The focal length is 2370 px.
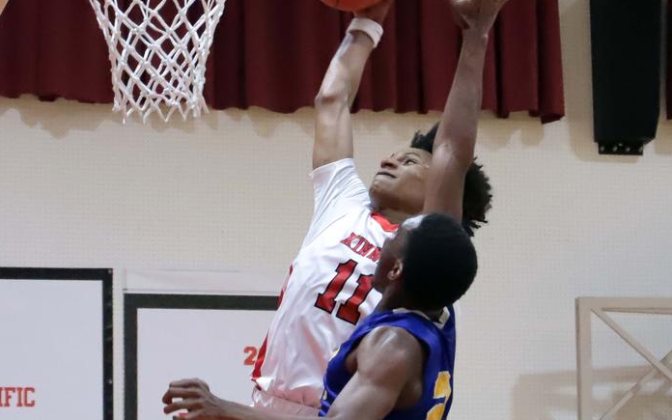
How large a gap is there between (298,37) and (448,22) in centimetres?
89

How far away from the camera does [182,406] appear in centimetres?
478

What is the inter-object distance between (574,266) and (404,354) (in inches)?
301

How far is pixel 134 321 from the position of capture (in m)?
11.8

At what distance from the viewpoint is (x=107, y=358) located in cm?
1169

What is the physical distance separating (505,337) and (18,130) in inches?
110

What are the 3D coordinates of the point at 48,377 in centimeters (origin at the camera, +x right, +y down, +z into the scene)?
(-140, 81, 1152)

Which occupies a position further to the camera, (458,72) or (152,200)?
(152,200)

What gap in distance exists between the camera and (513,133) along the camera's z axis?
42.3 feet

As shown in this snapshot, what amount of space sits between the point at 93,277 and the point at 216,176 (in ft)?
2.92

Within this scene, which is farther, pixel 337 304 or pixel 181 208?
pixel 181 208

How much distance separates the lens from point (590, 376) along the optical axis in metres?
11.8

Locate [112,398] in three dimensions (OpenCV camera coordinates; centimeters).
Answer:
(-110, 92, 1164)

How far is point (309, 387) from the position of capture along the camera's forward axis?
6.96 meters

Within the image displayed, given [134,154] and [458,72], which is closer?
[458,72]

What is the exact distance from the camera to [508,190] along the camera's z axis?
12765 mm

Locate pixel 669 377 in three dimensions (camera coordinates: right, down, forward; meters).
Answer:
(1.67, 0.84, 11.95)

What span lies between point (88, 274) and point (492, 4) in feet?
18.4

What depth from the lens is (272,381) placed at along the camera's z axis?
281 inches

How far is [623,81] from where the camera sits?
12.7m

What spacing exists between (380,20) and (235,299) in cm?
396
